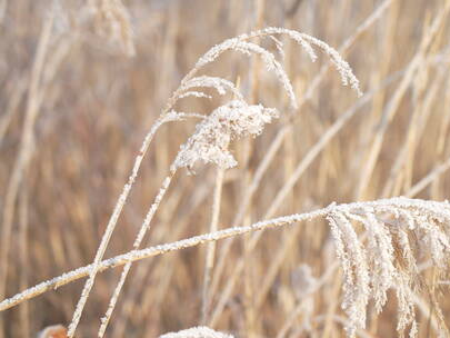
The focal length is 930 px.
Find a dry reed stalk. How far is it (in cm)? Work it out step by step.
Pixel: (211, 246)
Edges: (202, 322), (220, 169)
Size in the image = sqrt((220 - 202)^2 + (322 - 169)^2) = 154 px
True size: about 13.0 cm
Depth = focal length * true size / size in the image = 930 * 13.0 / 154 = 78.5 cm
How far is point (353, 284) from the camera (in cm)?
61.1
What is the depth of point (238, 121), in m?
0.604
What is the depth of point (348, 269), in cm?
60.0
